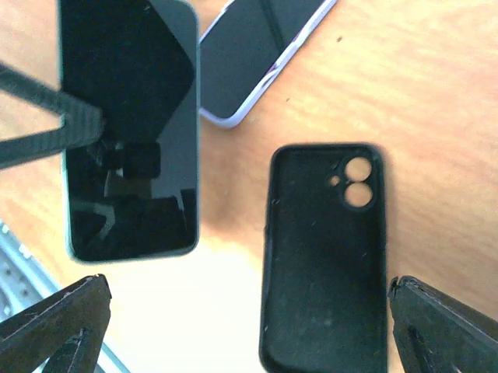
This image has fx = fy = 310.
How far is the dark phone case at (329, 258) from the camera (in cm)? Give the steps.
True span ≈ 7.6 cm
Edge pixels: (264, 258), (384, 258)
Span in the image = 384 - 264 = 120 px
Distance from the camera = focal length × true span / span in the image = 310 × 7.6 / 120 = 19.6 cm
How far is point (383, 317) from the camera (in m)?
0.181
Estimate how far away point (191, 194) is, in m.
0.179
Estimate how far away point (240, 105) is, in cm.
23.2
